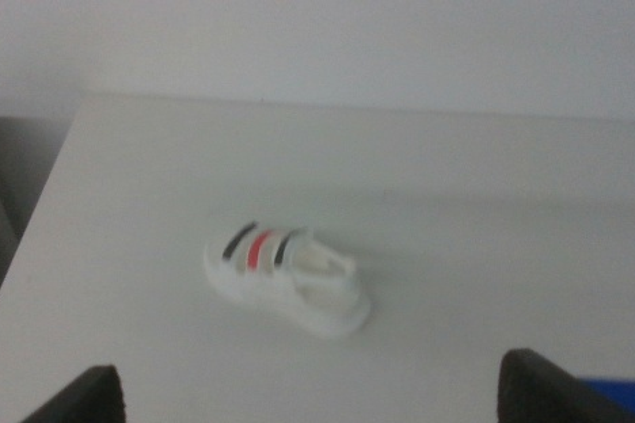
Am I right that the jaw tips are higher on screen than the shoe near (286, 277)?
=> No.
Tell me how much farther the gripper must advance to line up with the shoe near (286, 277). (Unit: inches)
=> Roughly 10.6 inches.
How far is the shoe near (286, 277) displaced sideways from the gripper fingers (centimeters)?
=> Roughly 1.1 centimeters to the left for the shoe near (286, 277).
